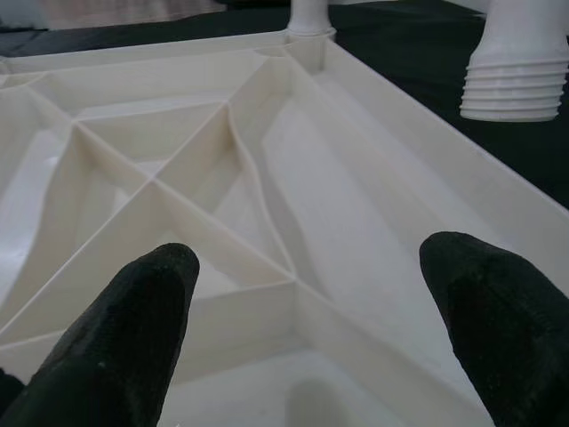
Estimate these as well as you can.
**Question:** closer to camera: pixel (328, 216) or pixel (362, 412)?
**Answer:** pixel (362, 412)

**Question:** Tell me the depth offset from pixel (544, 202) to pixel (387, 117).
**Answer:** 3.6 inches

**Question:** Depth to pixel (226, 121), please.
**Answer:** 8.5 inches

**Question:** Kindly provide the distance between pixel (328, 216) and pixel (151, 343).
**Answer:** 4.9 inches

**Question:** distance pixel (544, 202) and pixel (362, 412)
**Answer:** 4.1 inches

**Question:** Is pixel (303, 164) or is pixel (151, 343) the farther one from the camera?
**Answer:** pixel (303, 164)

